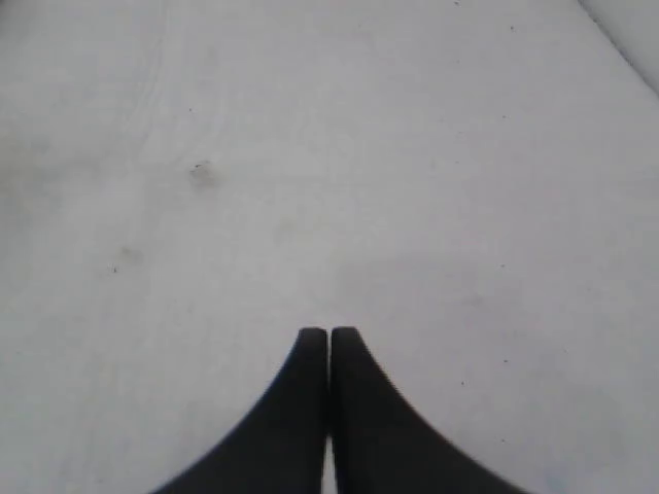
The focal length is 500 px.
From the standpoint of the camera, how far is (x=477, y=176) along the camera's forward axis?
0.307 meters

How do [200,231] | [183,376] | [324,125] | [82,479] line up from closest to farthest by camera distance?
[82,479] < [183,376] < [200,231] < [324,125]

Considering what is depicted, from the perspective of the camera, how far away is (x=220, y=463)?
6.5 centimetres

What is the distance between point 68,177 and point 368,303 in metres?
0.167

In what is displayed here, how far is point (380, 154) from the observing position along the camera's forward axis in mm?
307

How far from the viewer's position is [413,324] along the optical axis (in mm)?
234

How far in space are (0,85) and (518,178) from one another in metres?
0.314

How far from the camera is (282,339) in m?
0.221

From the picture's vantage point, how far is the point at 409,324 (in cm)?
23.4

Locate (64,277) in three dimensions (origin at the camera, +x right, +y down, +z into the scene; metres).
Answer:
(-0.118, 0.024, 0.225)

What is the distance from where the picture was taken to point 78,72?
0.316 m

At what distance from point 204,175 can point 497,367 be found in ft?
0.582

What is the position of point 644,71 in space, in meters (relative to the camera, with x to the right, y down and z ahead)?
(0.243, -0.118, 0.395)

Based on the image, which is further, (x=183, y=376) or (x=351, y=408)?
(x=183, y=376)

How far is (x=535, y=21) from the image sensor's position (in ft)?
1.471

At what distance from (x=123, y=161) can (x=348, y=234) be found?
0.129 m

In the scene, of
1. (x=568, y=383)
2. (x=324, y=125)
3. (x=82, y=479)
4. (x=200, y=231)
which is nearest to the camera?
(x=82, y=479)

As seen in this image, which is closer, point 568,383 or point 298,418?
point 298,418

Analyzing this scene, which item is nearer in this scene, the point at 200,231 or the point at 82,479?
the point at 82,479

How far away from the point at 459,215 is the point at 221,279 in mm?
136

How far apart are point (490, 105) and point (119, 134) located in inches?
9.61

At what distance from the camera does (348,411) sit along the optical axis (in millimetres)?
82

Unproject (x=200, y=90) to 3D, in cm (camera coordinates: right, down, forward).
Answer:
(-8.3, -8.5, 32.3)
